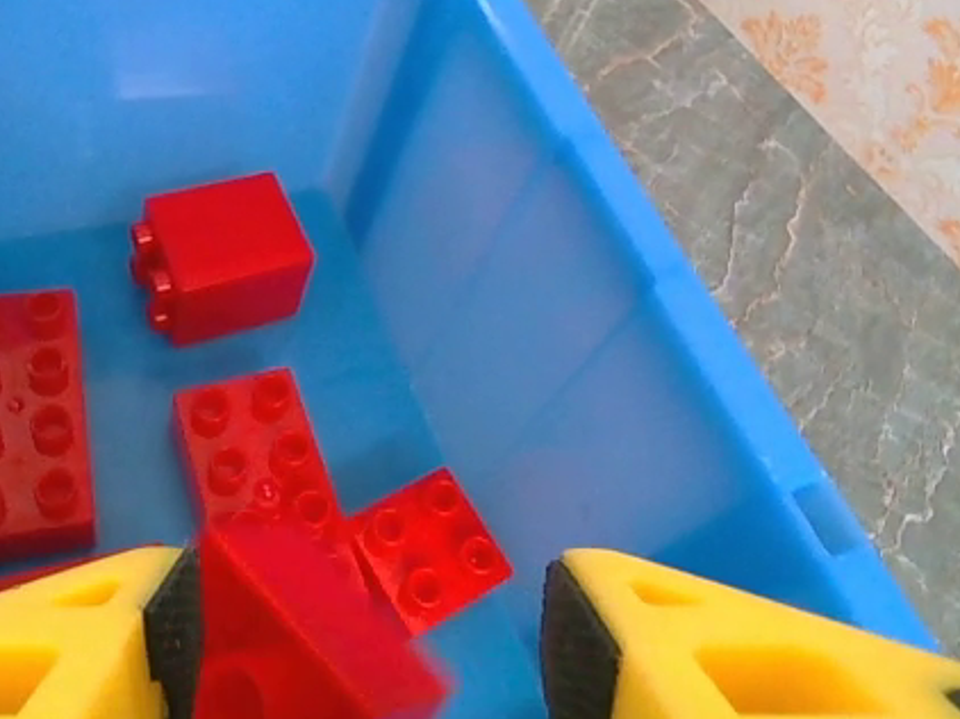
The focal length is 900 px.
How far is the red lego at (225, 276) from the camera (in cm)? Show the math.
Physical span: about 4.2 cm
Edge pixels: (202, 188), (240, 331)
Span in pixels = sqrt((240 - 202)^2 + (331 - 188)^2) = 148 px
Distance = focal length * physical span / span in pixels = 900 * 4.2 / 148 = 25.5 cm
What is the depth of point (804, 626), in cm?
7.2
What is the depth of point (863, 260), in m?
0.345
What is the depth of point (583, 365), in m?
0.180
